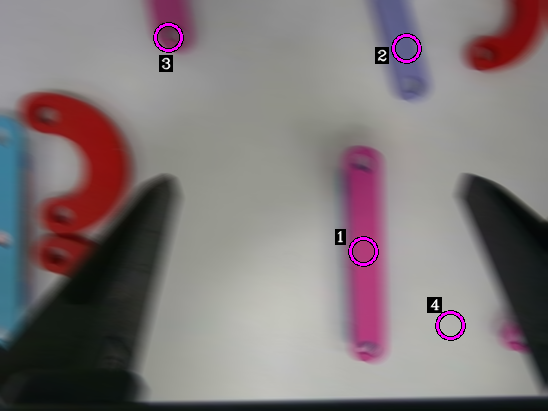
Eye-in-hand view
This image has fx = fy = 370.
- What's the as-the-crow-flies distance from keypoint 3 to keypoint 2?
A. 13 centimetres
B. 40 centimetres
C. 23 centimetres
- A
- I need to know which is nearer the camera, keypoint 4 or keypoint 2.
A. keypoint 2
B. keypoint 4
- A
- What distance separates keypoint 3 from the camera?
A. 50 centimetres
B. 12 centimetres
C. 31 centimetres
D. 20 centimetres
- D
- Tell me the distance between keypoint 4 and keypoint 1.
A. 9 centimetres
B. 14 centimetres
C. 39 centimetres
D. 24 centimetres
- A
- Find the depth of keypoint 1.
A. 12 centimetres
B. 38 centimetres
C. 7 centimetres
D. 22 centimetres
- D
